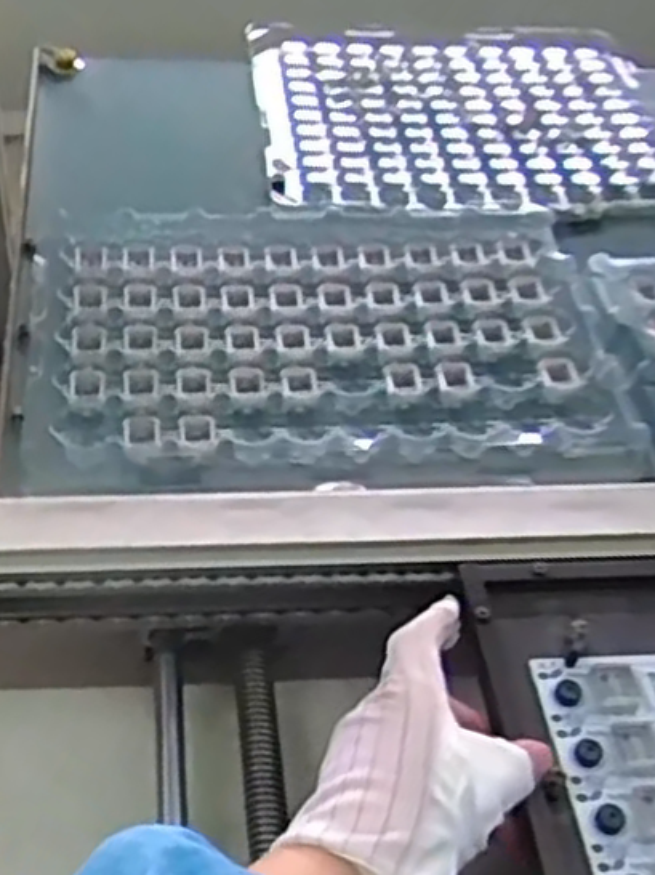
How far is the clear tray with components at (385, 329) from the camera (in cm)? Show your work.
Endpoints: (52, 378), (613, 363)
True span ≈ 33.3 cm
Span in the image = √((613 − 52)² + (378 − 363)²) = 561 px
Focal length ≈ 1070 px
Distance = focal length × true span / span in the image = 1070 × 33.3 / 561 = 63.5 cm
